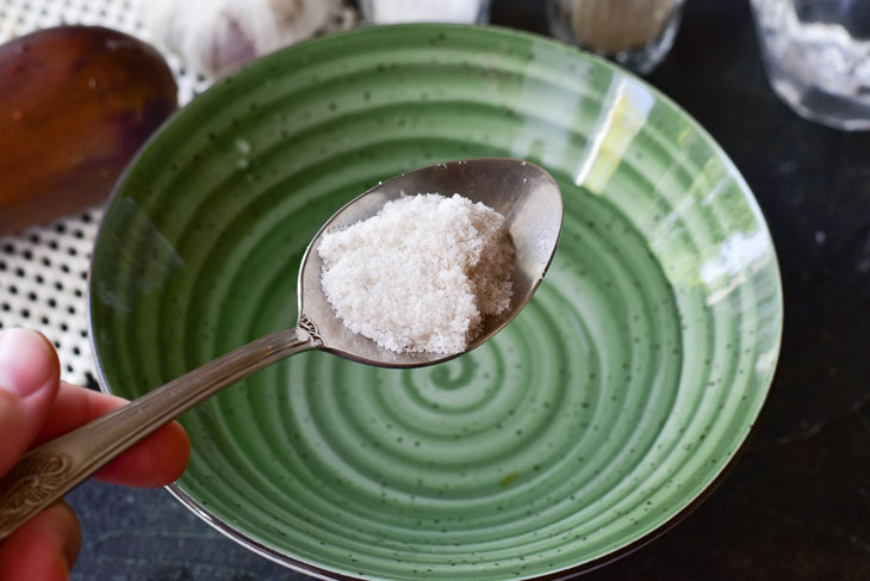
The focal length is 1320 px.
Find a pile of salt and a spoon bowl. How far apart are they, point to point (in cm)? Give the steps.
Pile of salt: at (421, 272), depth: about 27.5 cm
Spoon bowl: at (447, 179), depth: about 29.7 cm
Gap across the image: about 2.2 cm
Depth gap = 29.7 - 27.5 = 2.2 cm
Distance = sqrt(gap across the image^2 + depth gap^2) = sqrt(2.2^2 + 2.2^2) = 3.1 cm
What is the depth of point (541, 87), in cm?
31.6
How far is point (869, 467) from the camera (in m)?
0.300
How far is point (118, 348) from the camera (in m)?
0.273
